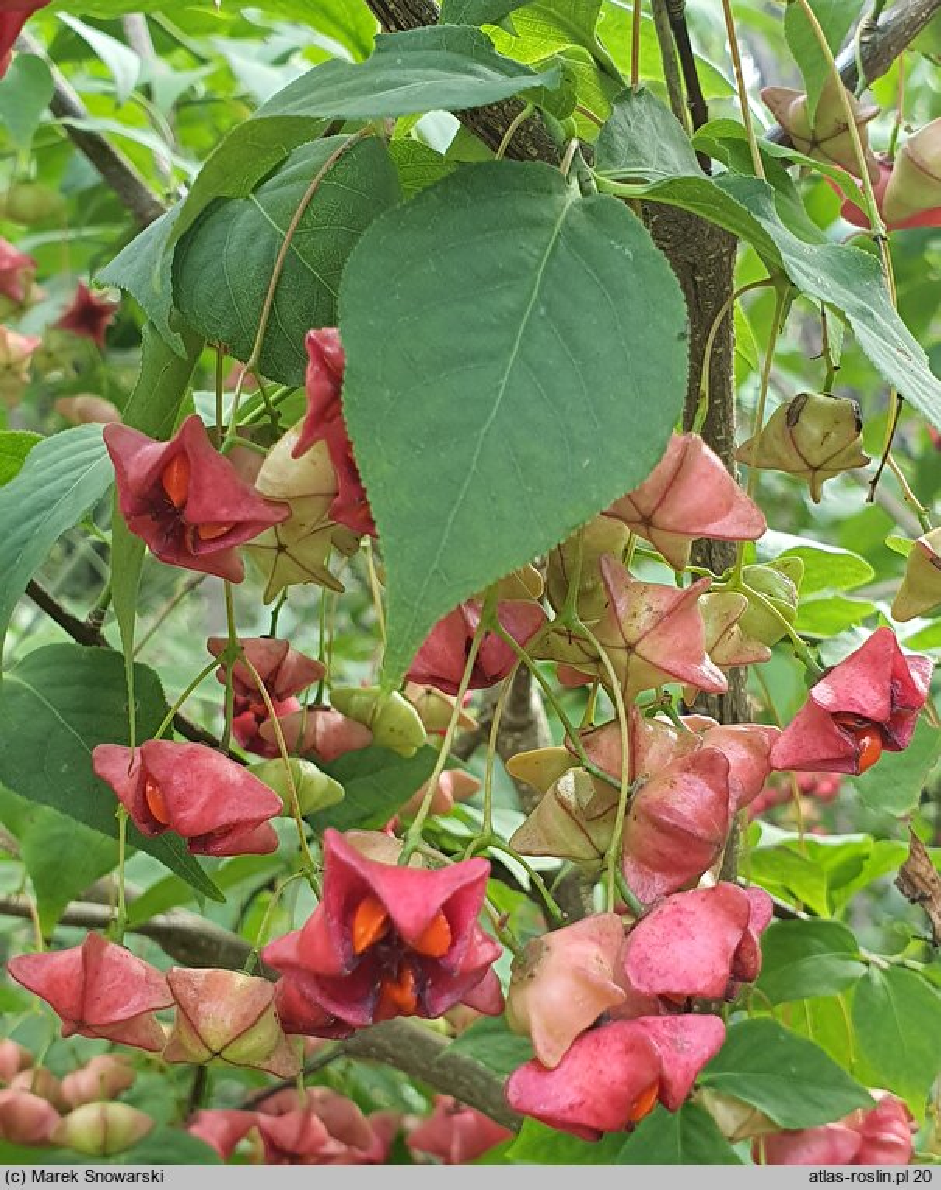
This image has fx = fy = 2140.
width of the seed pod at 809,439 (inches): 0.7
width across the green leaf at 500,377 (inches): 1.5
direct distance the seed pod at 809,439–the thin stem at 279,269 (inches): 3.1
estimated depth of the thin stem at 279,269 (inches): 10.5
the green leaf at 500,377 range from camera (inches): 9.4
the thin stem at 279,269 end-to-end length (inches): 1.7
